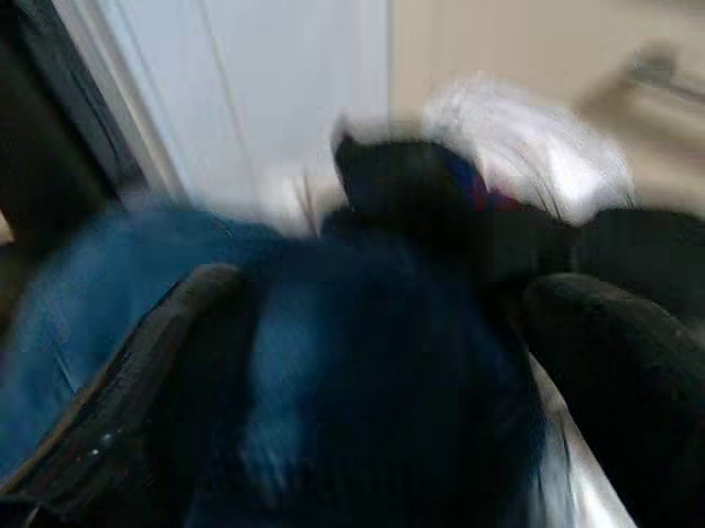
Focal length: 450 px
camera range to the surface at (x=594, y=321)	7.6 centimetres
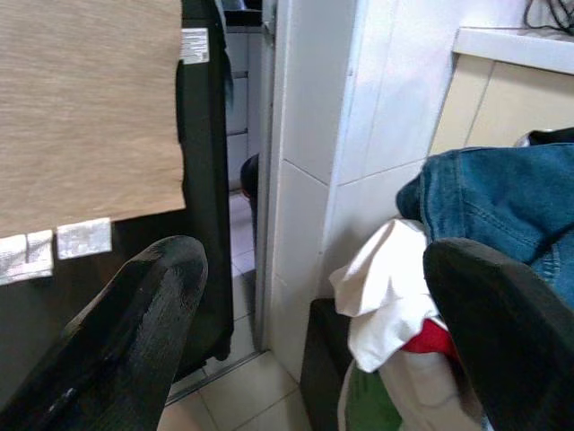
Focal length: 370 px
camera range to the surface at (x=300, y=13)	51.6 centimetres
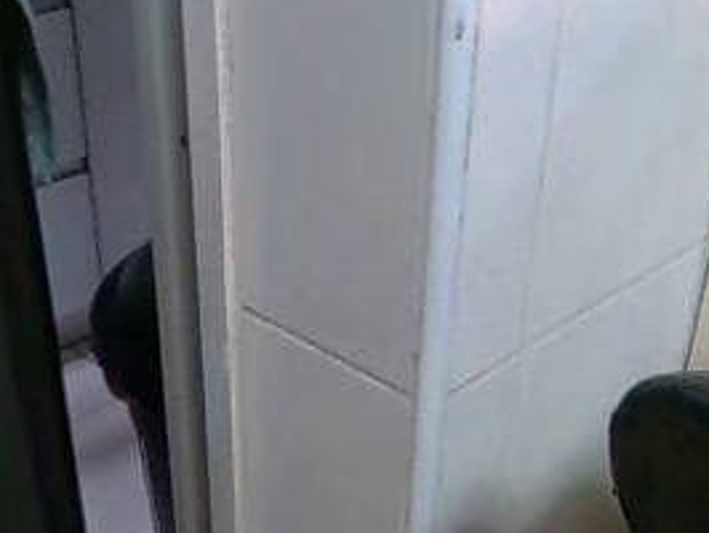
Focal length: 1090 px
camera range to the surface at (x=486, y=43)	43.6 centimetres
